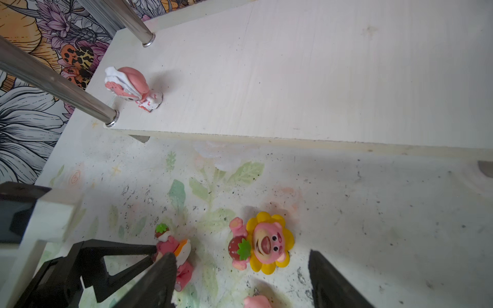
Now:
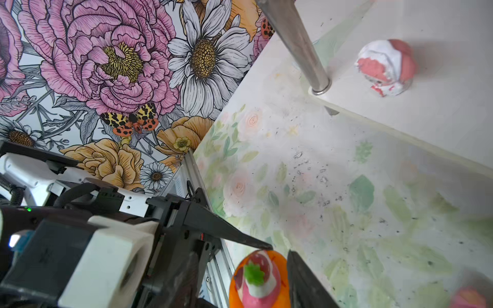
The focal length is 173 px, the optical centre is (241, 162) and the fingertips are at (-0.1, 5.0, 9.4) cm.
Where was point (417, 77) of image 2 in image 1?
[165, 93]
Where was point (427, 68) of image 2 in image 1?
[169, 87]
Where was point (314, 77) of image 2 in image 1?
[101, 113]
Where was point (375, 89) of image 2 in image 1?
[140, 107]
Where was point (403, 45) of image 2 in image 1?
[131, 69]
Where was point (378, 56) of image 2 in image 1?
[112, 78]
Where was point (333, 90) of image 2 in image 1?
[121, 118]
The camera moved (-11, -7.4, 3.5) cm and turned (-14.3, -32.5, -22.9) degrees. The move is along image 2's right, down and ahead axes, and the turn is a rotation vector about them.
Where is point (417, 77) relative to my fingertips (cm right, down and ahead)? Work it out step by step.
Same point in image 1: (165, 93)
Lens distortion: small
Corrected for the turn = (165, 93) rotated by (14.3, 32.5, 22.9) degrees = (308, 32)
Disparity in x = 308 - 417 = -109 px
Pixels from centre = 308 - 241 = 67 px
Depth = (focal length × move right - pixels from centre × move ahead) / disparity = (173 × (-11) - 67 × 3.5) / (-109) = (-1903 - 234.5) / (-109) = -2137.5 / (-109) = 19.6 cm
Right of the camera ≈ 19.9 cm
Down from the camera ≈ -9.1 cm
Offset = (right, down, depth) - fingertips = (19.9, -9.1, 19.6) - (-0.1, 5.0, 9.4) = (20.0, -14.1, 10.2) cm
Is that point where the fingertips would close? no
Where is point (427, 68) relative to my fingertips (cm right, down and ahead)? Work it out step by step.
Same point in image 1: (169, 87)
Lens distortion: small
Corrected for the turn = (169, 87) rotated by (14.3, 32.5, 22.9) degrees = (316, 25)
Disparity in x = 316 - 427 = -111 px
Pixels from centre = 316 - 241 = 75 px
Depth = (focal length × move right - pixels from centre × move ahead) / disparity = (173 × (-11) - 75 × 3.5) / (-111) = (-1903 - 262.5) / (-111) = -2165.5 / (-111) = 19.5 cm
Right of the camera ≈ 21.0 cm
Down from the camera ≈ -10.0 cm
Offset = (right, down, depth) - fingertips = (21.0, -10.0, 19.5) - (-0.1, 5.0, 9.4) = (21.1, -15.0, 10.1) cm
Is that point where the fingertips would close? no
